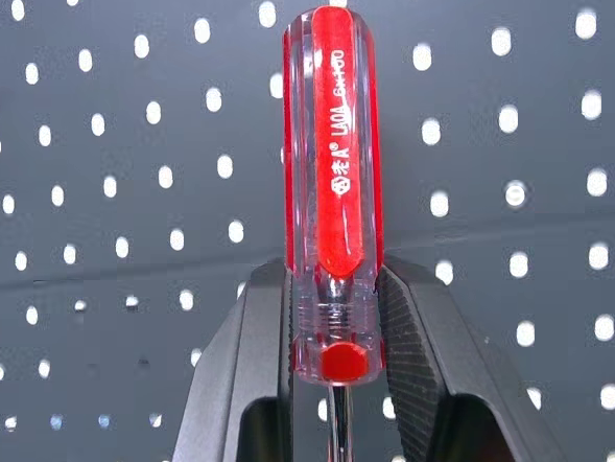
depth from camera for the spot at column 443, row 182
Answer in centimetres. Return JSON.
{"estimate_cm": 14.3}
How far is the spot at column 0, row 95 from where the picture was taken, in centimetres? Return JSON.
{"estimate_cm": 16.5}
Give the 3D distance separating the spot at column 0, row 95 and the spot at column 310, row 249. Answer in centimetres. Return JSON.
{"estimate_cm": 15.7}
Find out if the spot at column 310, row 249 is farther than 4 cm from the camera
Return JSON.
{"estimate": true}
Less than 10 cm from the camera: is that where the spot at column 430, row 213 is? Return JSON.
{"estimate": false}
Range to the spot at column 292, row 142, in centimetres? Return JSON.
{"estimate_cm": 9.7}
